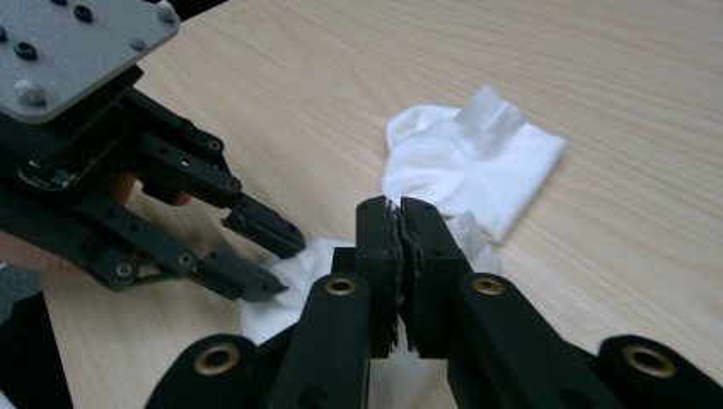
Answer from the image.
How far away from the viewer does pixel x=94, y=57 sit? Give it in inches. Answer: 4.5 in
Pixel x=377, y=152 or pixel x=29, y=84, farther from camera? Answer: Pixel x=377, y=152
Which is the far one, pixel x=635, y=43 or pixel x=41, y=229? Answer: Pixel x=635, y=43
Checking: how far is pixel x=539, y=77 from my camera right now? Give it in inches. Answer: 10.7 in
Roughly how far is pixel x=41, y=229 from pixel x=29, y=84 in the actual scene? Give it in inches. Answer: 2.1 in
What's the depth to pixel x=106, y=77? Give it in inches. Answer: 4.5 in
What's the length of the vector from pixel x=539, y=77 to pixel x=94, y=57? Give it in inches. Answer: 10.7 in
